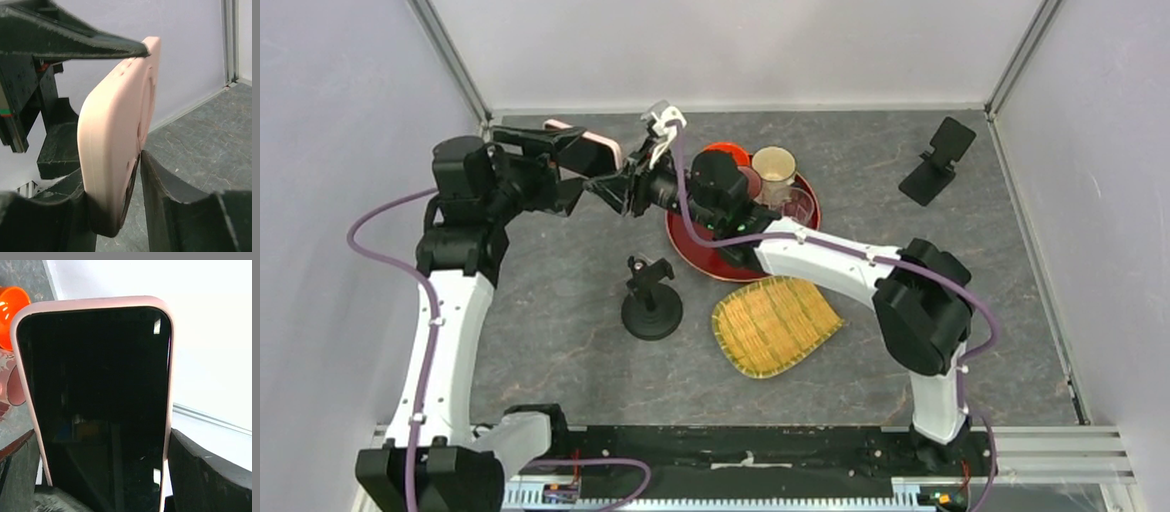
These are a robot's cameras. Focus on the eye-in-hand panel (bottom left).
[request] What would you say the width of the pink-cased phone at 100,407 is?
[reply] 72 mm wide.
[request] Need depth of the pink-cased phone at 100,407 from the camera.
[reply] It's 132 mm away.
